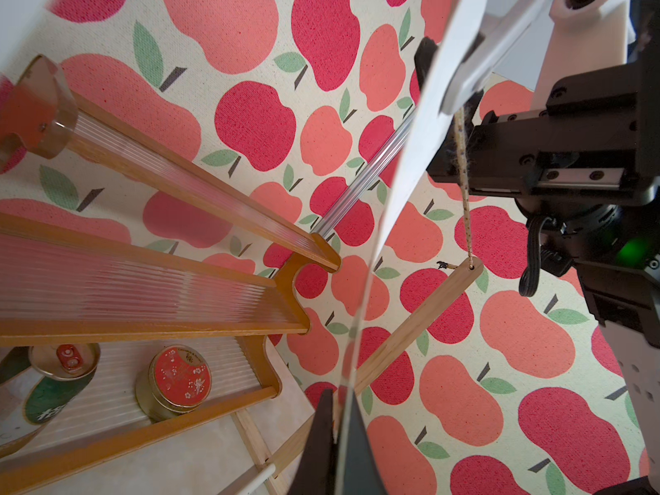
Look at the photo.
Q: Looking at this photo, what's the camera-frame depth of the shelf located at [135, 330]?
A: 27.9cm.
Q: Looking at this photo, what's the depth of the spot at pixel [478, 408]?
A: 61.9cm.
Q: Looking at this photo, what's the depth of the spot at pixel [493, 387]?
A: 61.6cm.
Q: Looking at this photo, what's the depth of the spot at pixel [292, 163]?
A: 62.9cm.
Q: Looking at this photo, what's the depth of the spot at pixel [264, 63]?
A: 45.1cm.
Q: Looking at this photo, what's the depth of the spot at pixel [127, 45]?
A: 32.7cm.
